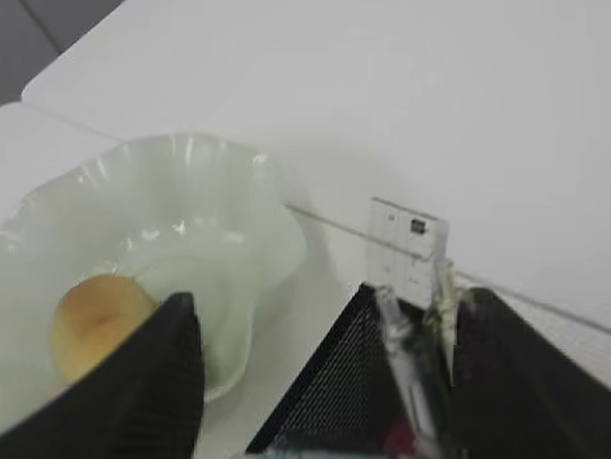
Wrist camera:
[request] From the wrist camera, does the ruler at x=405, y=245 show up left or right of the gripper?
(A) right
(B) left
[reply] (A) right
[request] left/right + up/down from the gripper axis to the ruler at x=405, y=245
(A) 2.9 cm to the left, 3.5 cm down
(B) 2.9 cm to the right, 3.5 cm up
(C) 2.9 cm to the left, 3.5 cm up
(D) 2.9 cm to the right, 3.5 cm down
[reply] (D) 2.9 cm to the right, 3.5 cm down
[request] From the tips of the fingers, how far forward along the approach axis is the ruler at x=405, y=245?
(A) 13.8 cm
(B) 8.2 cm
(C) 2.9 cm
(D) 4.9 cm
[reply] (B) 8.2 cm
